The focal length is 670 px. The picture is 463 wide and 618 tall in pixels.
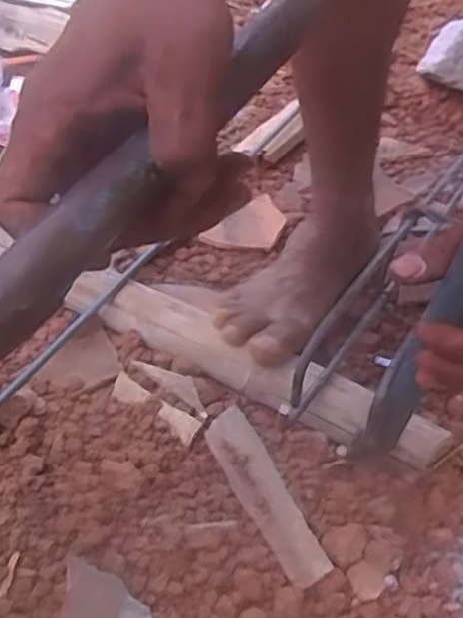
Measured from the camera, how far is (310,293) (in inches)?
23.42

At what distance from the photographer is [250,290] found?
62.9 cm

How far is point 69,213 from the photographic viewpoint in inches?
9.40

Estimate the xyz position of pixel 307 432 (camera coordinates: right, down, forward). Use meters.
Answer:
(0.062, 0.101, 0.555)

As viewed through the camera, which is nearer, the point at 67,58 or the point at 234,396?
the point at 67,58

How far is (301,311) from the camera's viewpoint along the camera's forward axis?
23.14 inches

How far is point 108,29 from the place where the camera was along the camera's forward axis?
243 millimetres

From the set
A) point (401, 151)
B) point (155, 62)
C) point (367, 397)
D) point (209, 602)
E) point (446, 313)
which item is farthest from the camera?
point (401, 151)

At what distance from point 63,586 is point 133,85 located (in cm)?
35.0

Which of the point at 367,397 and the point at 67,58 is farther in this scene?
the point at 367,397

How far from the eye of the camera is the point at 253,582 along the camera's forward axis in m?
0.469

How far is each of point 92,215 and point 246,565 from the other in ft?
1.089

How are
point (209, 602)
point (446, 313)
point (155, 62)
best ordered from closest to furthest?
point (155, 62), point (446, 313), point (209, 602)

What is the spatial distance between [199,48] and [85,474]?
0.374m

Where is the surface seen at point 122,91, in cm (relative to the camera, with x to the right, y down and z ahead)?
(-4.0, -7.9, 24.4)

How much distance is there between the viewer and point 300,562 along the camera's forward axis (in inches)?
18.97

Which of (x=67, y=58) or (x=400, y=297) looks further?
(x=400, y=297)

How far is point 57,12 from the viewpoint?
37.81 inches

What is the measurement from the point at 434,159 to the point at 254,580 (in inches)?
22.41

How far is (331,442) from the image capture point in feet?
1.793

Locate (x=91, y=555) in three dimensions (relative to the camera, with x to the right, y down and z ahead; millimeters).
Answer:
(-98, 172, 471)

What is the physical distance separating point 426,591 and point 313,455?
126mm

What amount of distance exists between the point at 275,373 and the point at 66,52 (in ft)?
1.161
